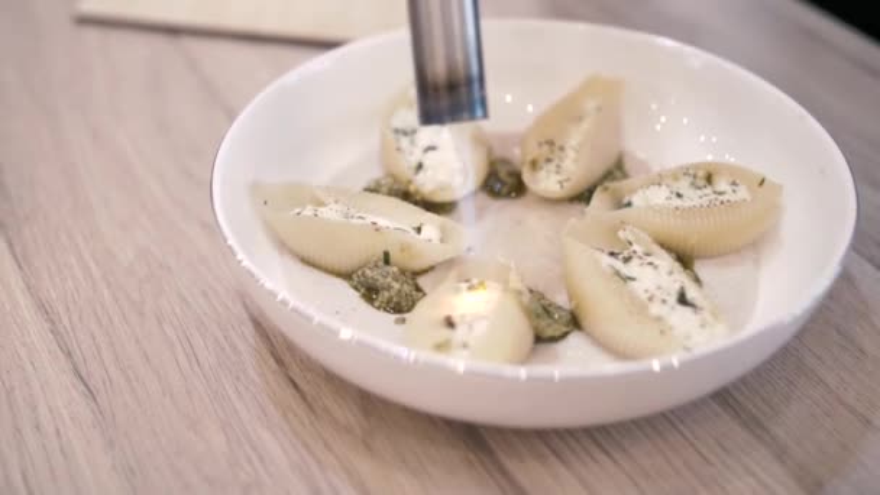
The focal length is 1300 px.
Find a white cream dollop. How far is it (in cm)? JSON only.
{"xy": [368, 219], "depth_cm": 47.7}
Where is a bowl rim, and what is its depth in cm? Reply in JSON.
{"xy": [536, 369], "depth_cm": 38.0}
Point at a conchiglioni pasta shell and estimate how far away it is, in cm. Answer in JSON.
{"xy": [350, 236], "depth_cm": 46.3}
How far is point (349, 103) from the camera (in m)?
0.543
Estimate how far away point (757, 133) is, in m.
0.507
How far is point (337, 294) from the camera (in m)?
0.460
